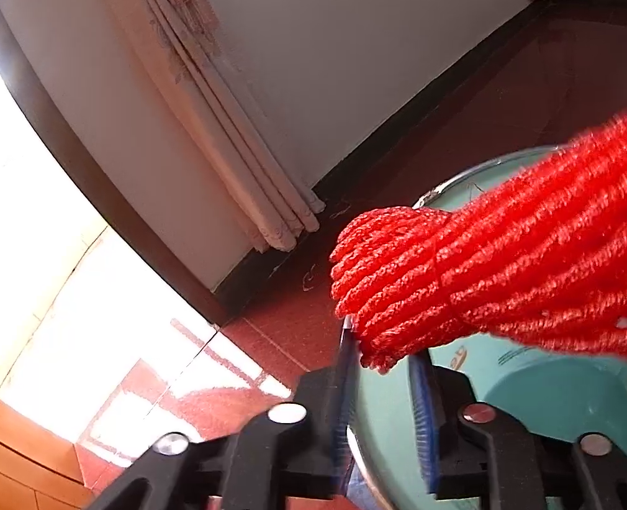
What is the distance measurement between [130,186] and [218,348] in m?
0.543

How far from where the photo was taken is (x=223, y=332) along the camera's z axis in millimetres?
1153

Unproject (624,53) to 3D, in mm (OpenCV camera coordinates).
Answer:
(1451, -993, 1195)

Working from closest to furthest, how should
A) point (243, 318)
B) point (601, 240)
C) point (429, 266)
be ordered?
1. point (601, 240)
2. point (429, 266)
3. point (243, 318)

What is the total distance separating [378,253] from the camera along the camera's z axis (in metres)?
0.100

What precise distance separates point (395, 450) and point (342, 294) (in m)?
0.076

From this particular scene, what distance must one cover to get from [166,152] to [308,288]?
21.47 inches

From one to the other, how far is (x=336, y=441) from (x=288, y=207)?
3.091 ft

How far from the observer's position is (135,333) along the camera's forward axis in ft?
4.589

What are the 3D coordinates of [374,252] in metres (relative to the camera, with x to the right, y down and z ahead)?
(0.017, -0.001, 0.103)

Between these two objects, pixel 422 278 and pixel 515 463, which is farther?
pixel 422 278

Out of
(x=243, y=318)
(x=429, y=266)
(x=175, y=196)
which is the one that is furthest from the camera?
(x=243, y=318)

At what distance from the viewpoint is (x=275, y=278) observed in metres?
1.204

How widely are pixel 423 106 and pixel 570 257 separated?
152.2 centimetres

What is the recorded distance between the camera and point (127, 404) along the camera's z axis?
1170 millimetres

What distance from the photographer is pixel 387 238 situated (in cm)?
10.4

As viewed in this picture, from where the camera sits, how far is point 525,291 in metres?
0.064

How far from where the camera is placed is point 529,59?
1472mm

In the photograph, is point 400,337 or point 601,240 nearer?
point 601,240

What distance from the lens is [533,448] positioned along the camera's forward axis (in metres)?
0.058

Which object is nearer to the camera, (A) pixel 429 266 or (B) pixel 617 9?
(A) pixel 429 266

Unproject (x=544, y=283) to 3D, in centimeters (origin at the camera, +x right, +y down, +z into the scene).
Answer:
(4.2, 0.6, 6.2)

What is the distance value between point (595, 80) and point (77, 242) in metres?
3.033
